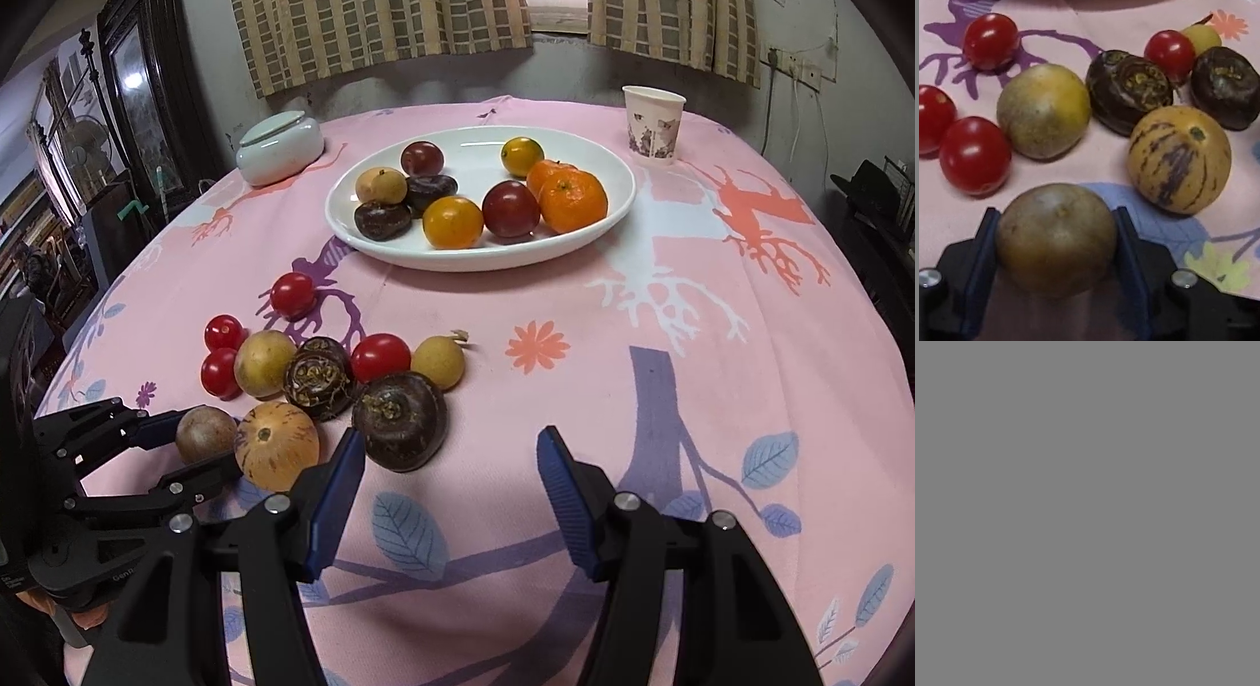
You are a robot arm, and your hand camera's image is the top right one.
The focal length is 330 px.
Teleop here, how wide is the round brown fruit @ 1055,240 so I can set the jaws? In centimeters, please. I'd put it at 3.8 centimeters.
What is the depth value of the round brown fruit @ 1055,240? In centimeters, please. 9.3 centimeters from the camera.
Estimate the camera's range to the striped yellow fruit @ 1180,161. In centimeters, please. Maybe 10.6 centimeters.
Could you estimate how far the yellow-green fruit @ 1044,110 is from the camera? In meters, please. Maybe 0.129 meters.
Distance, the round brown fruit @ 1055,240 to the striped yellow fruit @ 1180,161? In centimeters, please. Around 4.9 centimeters, point to point.
